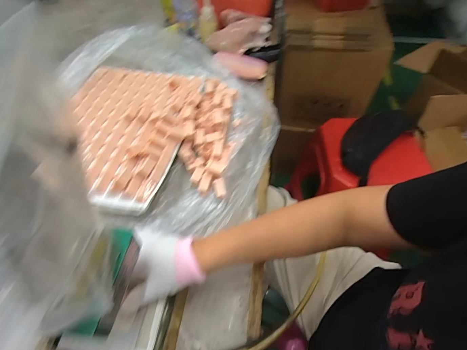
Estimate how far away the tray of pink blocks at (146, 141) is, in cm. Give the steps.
Opposite edges: (136, 69), (136, 214)
True span ≈ 31.7 cm
Span in the image = 214 - 69 = 145 px
Focal length ≈ 260 px
Depth = focal length × true span / span in the image = 260 × 31.7 / 145 = 56.8 cm
